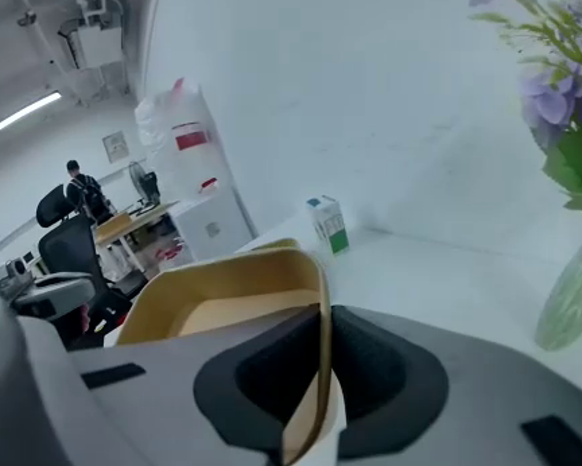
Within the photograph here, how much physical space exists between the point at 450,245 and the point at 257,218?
0.77 meters

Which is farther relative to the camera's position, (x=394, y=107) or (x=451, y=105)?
(x=394, y=107)

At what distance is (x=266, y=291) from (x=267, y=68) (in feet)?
1.69

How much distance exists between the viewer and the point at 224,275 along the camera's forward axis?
163 mm

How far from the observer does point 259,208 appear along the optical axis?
849 mm

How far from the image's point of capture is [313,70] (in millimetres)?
325

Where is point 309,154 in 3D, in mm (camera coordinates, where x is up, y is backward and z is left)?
(189, -462, -41)

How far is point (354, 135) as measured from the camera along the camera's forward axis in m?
0.34

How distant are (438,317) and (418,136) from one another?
10.47 inches

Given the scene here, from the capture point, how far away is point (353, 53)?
0.25 meters

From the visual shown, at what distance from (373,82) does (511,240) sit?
342 millimetres

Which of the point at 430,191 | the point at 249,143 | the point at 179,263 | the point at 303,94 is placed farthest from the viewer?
the point at 179,263

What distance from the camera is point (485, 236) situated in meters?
0.24

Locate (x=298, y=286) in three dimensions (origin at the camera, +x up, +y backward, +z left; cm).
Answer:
(-4.0, -15.2, -0.5)

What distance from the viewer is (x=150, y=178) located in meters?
3.20

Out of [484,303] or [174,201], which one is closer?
[484,303]

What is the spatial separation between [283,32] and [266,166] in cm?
38.8

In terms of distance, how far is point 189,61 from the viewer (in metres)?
0.72

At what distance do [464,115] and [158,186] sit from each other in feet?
3.56

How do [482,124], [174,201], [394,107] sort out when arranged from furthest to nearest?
1. [174,201]
2. [394,107]
3. [482,124]

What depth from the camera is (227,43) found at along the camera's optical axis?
47.0cm

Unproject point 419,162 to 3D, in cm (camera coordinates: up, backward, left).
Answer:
(11.2, -27.2, -20.6)

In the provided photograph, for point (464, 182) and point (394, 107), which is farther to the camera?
point (394, 107)
